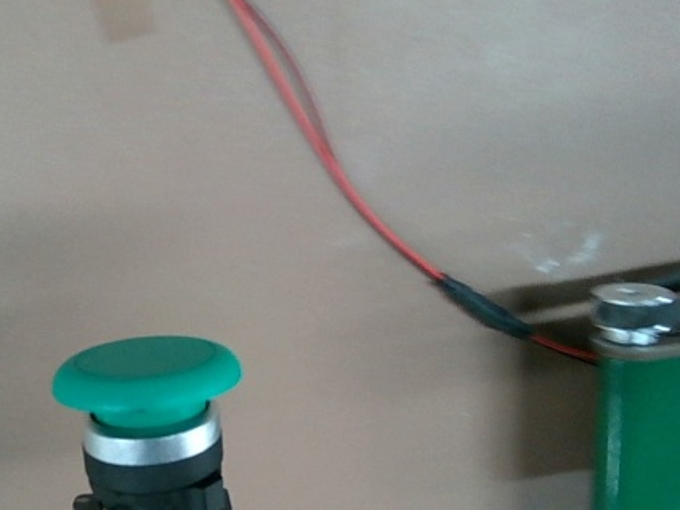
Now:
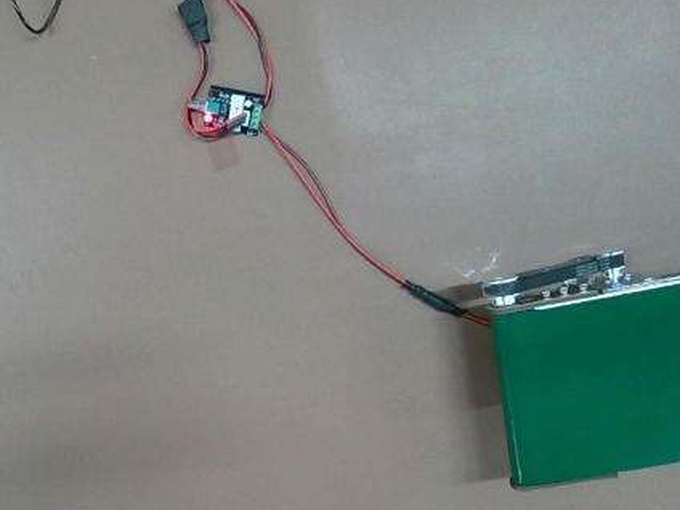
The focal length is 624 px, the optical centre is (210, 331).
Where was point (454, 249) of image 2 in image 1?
[529, 222]
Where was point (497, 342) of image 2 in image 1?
[607, 398]
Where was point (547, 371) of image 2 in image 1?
out of view
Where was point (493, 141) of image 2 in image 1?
[628, 26]
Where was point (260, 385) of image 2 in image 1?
hidden
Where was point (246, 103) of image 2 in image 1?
out of view
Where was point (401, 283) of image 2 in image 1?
[434, 277]
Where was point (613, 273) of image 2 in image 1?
out of view
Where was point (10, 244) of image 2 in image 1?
out of view
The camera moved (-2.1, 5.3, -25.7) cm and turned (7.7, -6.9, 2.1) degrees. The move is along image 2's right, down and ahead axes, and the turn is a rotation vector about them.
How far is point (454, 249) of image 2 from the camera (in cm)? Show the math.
Same point in image 1: (529, 222)
Lens distortion: small
With the camera's turn undone = (529, 222) rotated by (-7.7, 6.9, -2.1) degrees = (621, 289)
Parallax in x = 621 - 454 = 167 px
Pixels from centre = 621 - 210 = 411 px
Depth = (focal length * move right - pixels from centre * move ahead) / parallax = (624 * (-2.1) - 411 * (-25.7)) / 167 = (-1310.4 - (-10562.7)) / 167 = 9252.3 / 167 = 55.4 cm
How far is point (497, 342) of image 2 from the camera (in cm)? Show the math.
Same point in image 1: (607, 398)
Lens distortion: small
With the camera's turn undone = (607, 398) rotated by (-7.7, 6.9, -2.1) degrees = (738, 477)
Parallax in x = 738 - 497 = 241 px
Pixels from centre = 738 - 210 = 528 px
Depth = (focal length * move right - pixels from centre * move ahead) / parallax = (624 * (-2.1) - 528 * (-25.7)) / 241 = (-1310.4 - (-13569.6)) / 241 = 12259.2 / 241 = 50.9 cm
